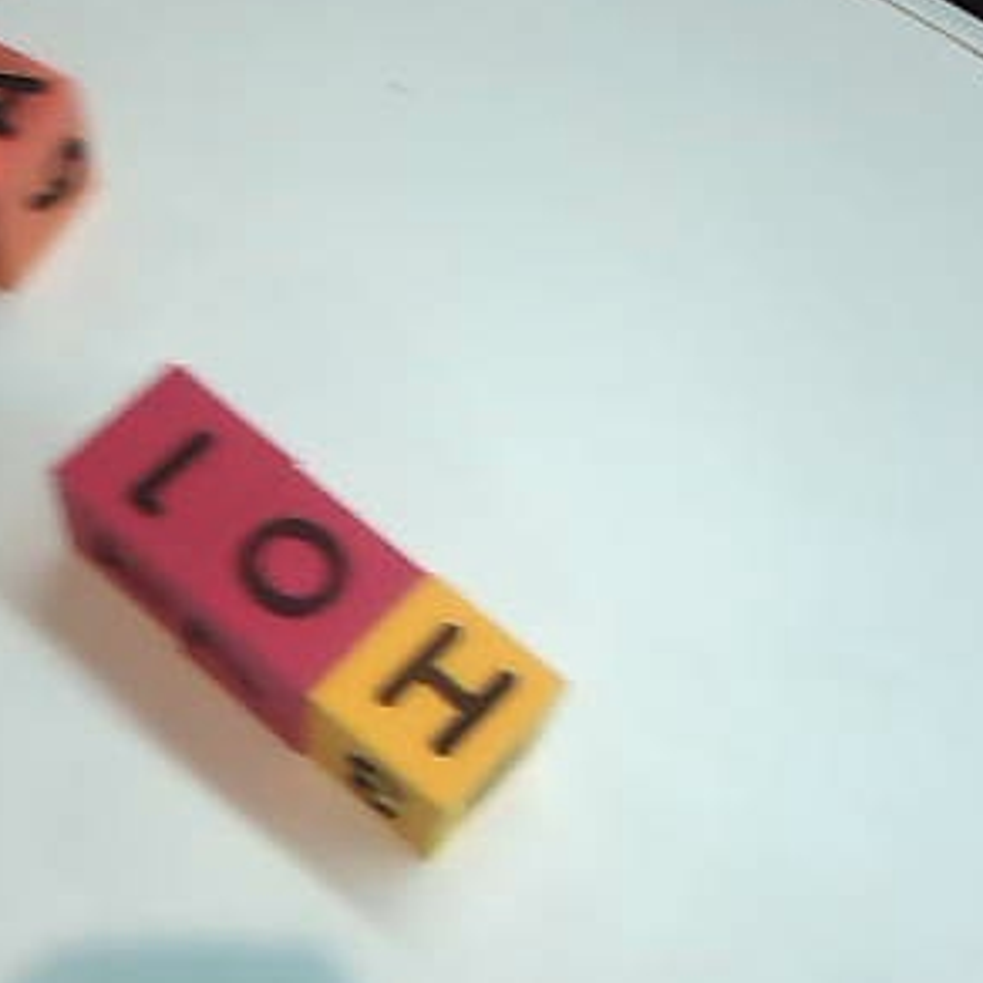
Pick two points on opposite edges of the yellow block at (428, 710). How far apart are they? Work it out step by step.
Real size ≈ 4.9 cm
Endpoints: (354, 646), (500, 772)
Apparent size = √((500 - 354)² + (772 - 646)²) = 193 px
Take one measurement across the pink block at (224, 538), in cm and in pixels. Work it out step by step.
Real size ≈ 9.1 cm
Endpoints: (102, 428), (344, 647)
Apparent size = √((344 - 102)² + (647 - 428)²) = 326 px
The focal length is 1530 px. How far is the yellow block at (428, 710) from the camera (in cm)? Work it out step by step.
Distance = focal length · real size / apparent size = 1530 · 4.9 / 193 = 38.8 cm
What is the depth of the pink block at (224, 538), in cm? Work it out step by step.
Distance = focal length · real size / apparent size = 1530 · 9.1 / 326 = 42.7 cm
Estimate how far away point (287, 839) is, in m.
0.442
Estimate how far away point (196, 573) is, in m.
0.402
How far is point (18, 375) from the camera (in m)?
0.499
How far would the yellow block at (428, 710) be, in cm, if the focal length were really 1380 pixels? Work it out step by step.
Distance = focal length · real size / apparent size = 1380 · 4.9 / 193 = 35.0 cm
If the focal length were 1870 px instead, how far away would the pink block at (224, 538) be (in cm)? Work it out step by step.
Distance = focal length · real size / apparent size = 1870 · 9.1 / 326 = 52.2 cm
